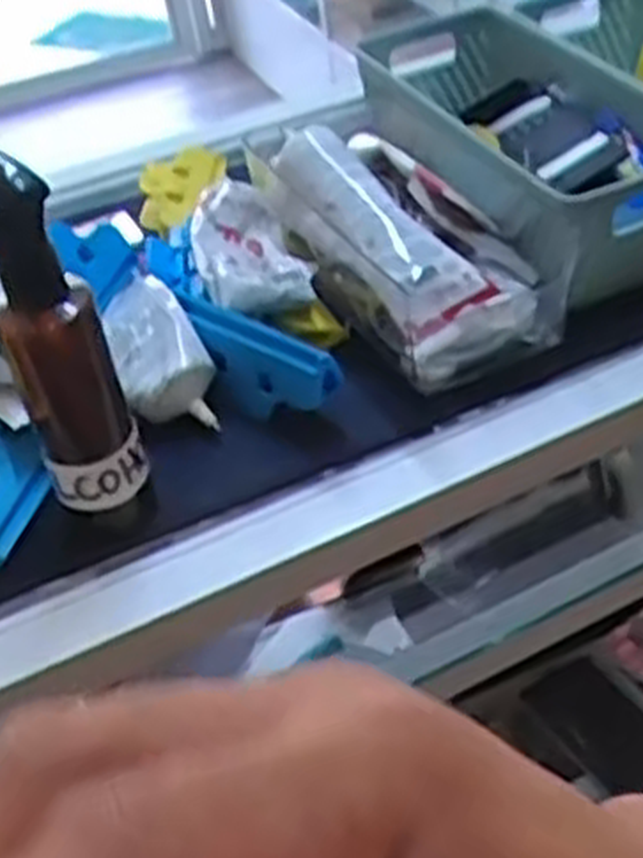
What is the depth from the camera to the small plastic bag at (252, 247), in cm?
55.8
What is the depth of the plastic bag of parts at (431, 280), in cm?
55.8
